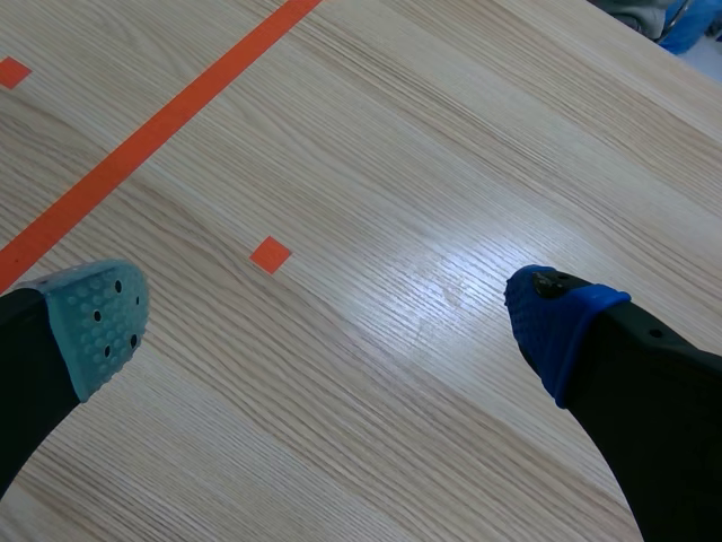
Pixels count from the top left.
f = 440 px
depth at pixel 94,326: 8.7 centimeters
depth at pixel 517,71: 38.3 centimeters
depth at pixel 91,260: 26.6 centimeters
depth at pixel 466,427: 27.4 centimeters
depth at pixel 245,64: 33.4 centimeters
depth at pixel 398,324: 28.9 centimeters
